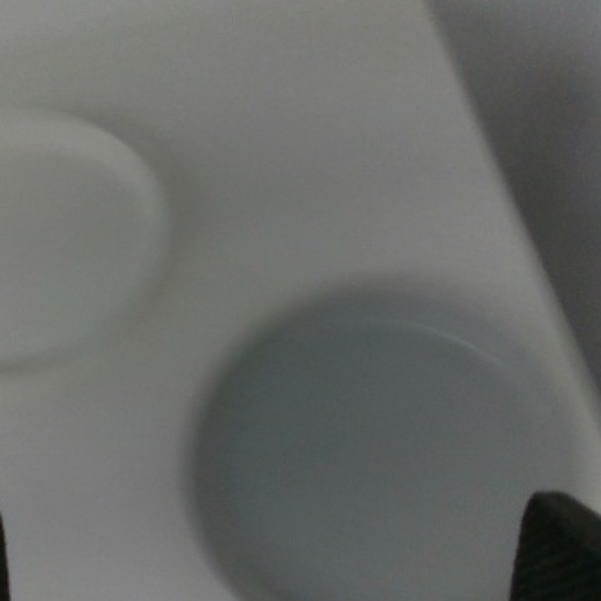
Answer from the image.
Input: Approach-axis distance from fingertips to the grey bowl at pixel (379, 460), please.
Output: 26.9 centimeters
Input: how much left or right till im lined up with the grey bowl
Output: 7.7 centimeters to the right
